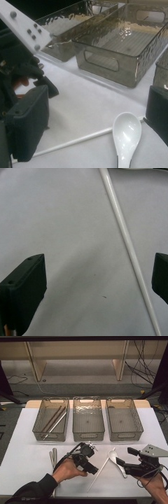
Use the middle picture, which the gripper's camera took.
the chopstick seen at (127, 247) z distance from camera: 147 mm.
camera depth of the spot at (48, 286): 136 mm.
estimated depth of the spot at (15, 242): 138 mm.
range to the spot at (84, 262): 142 mm.
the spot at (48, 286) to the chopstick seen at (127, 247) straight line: 83 mm.
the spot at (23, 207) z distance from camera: 143 mm.
